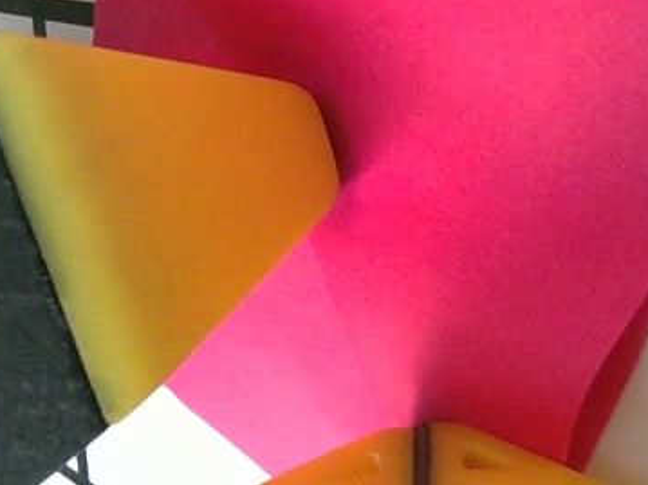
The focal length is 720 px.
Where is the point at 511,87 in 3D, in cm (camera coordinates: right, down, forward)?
(2.0, -1.6, 7.2)

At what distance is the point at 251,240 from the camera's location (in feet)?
0.25

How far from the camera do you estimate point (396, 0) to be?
77 millimetres

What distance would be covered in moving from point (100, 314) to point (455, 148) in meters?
0.04

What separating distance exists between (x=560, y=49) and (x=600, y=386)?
0.121ft

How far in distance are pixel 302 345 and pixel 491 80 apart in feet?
0.16

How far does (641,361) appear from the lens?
7.3 centimetres

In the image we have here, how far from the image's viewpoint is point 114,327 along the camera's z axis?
66 millimetres

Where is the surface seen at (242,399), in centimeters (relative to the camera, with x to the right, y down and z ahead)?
(-1.3, 2.5, 11.8)

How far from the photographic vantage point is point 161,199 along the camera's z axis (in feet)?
0.23

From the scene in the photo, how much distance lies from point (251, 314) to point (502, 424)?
4.2 centimetres

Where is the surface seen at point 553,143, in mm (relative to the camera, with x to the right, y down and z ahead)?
(24, -10, 71)

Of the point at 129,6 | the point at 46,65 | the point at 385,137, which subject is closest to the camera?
the point at 46,65

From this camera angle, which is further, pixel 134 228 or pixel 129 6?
pixel 129 6

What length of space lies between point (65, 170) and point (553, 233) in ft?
0.16

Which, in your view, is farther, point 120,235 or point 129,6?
point 129,6

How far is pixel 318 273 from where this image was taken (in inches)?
3.91

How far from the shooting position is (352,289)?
0.312 ft

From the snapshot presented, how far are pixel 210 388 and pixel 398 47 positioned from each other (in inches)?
2.71

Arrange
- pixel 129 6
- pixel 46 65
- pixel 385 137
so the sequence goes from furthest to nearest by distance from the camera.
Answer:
pixel 129 6, pixel 385 137, pixel 46 65

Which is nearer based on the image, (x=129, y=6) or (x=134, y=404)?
(x=134, y=404)

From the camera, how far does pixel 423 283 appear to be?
87 millimetres

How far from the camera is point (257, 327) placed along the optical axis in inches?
4.35
